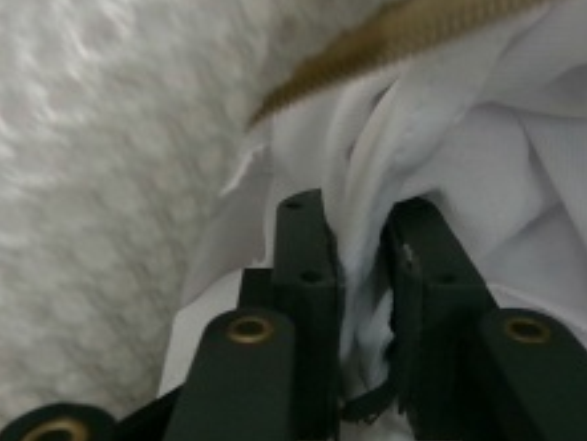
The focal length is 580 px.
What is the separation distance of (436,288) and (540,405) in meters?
0.019

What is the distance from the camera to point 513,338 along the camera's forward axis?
0.063m

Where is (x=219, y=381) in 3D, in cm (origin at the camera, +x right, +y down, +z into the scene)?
(-0.7, 1.6, 5.8)

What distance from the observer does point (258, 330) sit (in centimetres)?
6.7

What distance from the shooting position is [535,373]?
0.188 ft

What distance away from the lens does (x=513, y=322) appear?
0.066 m

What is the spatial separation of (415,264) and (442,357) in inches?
0.48

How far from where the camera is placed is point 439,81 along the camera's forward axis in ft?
0.255

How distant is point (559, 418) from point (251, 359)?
0.030 metres

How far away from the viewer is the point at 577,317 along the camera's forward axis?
4.90 inches

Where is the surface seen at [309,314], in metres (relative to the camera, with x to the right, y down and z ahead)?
(0.002, 0.012, 0.072)

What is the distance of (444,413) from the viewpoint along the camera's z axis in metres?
0.072

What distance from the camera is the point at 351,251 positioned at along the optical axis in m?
0.083
